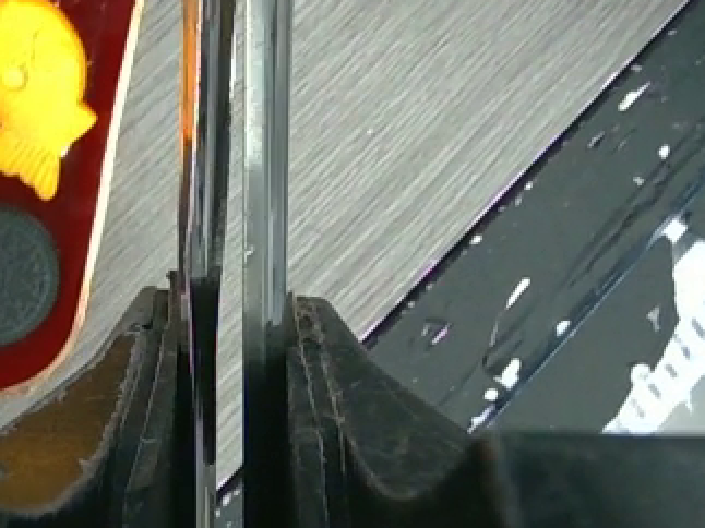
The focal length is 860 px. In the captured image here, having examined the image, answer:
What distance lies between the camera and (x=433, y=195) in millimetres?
336

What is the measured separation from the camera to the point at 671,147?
0.38 meters

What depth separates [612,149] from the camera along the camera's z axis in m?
0.36

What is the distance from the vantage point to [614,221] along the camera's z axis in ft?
1.22

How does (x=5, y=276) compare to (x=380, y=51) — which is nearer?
(x=5, y=276)

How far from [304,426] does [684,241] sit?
0.33 m

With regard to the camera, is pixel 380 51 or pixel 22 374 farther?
pixel 380 51

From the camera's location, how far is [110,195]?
28.6 centimetres

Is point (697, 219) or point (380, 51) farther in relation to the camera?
point (697, 219)

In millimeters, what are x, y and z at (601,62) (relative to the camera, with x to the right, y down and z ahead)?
(100, -83, 356)

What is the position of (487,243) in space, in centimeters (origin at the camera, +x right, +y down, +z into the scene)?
(5.3, -0.9, 34.8)

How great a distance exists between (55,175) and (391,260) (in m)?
0.13

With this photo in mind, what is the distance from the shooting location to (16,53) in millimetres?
249

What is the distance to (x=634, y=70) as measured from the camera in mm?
363

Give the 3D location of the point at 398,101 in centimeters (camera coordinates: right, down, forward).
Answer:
(1.7, -6.1, 32.3)

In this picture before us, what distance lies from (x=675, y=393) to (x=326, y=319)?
310mm

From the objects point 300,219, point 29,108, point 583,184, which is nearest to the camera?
point 29,108

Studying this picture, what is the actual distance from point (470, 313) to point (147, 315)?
0.24m

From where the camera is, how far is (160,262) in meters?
0.30

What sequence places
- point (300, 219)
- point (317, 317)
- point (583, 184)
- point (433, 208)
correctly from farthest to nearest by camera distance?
point (583, 184) > point (433, 208) > point (300, 219) > point (317, 317)

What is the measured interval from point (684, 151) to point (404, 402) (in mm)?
321

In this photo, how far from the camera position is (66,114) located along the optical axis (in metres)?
0.26

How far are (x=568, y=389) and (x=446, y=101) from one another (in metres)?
0.13
